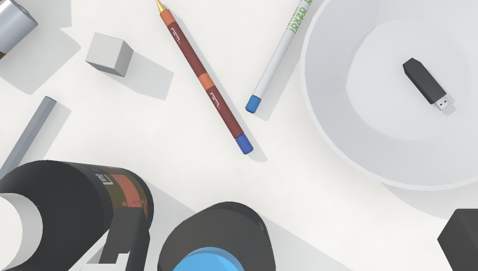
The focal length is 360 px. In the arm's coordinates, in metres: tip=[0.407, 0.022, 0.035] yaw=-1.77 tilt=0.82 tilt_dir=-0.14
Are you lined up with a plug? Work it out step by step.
Plug: pixel (425, 83)
Going straight down, the gripper lands at: (277, 204)
Gap right in the picture ≈ 0.101 m
Gap up in the picture ≈ 0.083 m
Picture right, in the arm's axes = (cos(yaw), sin(yaw)) = (cos(-1.77), sin(-1.77)) = (-0.198, -0.980)
Picture up, in the arm's axes = (-sin(yaw), cos(yaw)) = (0.980, -0.198)
Move = gap right × picture right + gap up × picture up = 0.101 × (-0.198, -0.980) + 0.083 × (0.980, -0.198) = (0.061, -0.115) m
New position = tip + move = (0.407, 0.022) + (0.061, -0.115) = (0.468, -0.093) m
Distance to move = √(0.061² + (-0.115)²) = 0.130 m
Lined up (within 0.02 m)? 0.130 ≥ 0.02, so no
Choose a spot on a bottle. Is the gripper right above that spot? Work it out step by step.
Bottle: pixel (219, 241)
Going straight down, the gripper lands at: (277, 204)
Gap right in the picture ≈ -0.031 m
Gap up in the picture ≈ -0.009 m
Picture right, in the arm's axes = (cos(yaw), sin(yaw)) = (cos(-1.77), sin(-1.77)) = (-0.198, -0.980)
Picture up, in the arm's axes = (-sin(yaw), cos(yaw)) = (0.980, -0.198)
Move = gap right × picture right + gap up × picture up = -0.031 × (-0.198, -0.980) + (-0.009) × (0.980, -0.198) = (-0.003, 0.032) m
New position = tip + move = (0.407, 0.022) + (-0.003, 0.032) = (0.404, 0.054) m
Distance to move = √((-0.003)² + 0.032²) = 0.032 m
Lined up (within 0.02 m)? 0.032 ≥ 0.02, so no
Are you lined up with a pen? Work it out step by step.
Pen: pixel (205, 79)
Going straight down, the gripper lands at: (277, 204)
Gap right in the picture ≈ -0.051 m
Gap up in the picture ≈ 0.087 m
Picture right, in the arm's axes = (cos(yaw), sin(yaw)) = (cos(-1.77), sin(-1.77)) = (-0.198, -0.980)
Picture up, in the arm's axes = (-sin(yaw), cos(yaw)) = (0.980, -0.198)
Move = gap right × picture right + gap up × picture up = -0.051 × (-0.198, -0.980) + 0.087 × (0.980, -0.198) = (0.095, 0.033) m
New position = tip + move = (0.407, 0.022) + (0.095, 0.033) = (0.502, 0.055) m
Distance to move = √(0.095² + 0.033²) = 0.101 m
Lined up (within 0.02 m)? 0.101 ≥ 0.02, so no
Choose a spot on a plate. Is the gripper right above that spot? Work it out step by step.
Plate: pixel (381, 95)
Going straight down, the gripper lands at: (277, 204)
Gap right in the picture ≈ 0.072 m
Gap up in the picture ≈ 0.076 m
Picture right, in the arm's axes = (cos(yaw), sin(yaw)) = (cos(-1.77), sin(-1.77)) = (-0.198, -0.980)
Picture up, in the arm's axes = (-sin(yaw), cos(yaw)) = (0.980, -0.198)
Move = gap right × picture right + gap up × picture up = 0.072 × (-0.198, -0.980) + 0.076 × (0.980, -0.198) = (0.060, -0.086) m
New position = tip + move = (0.407, 0.022) + (0.060, -0.086) = (0.467, -0.064) m
Distance to move = √(0.060² + (-0.086)²) = 0.105 m
Lined up (within 0.02 m)? 0.105 ≥ 0.02, so no
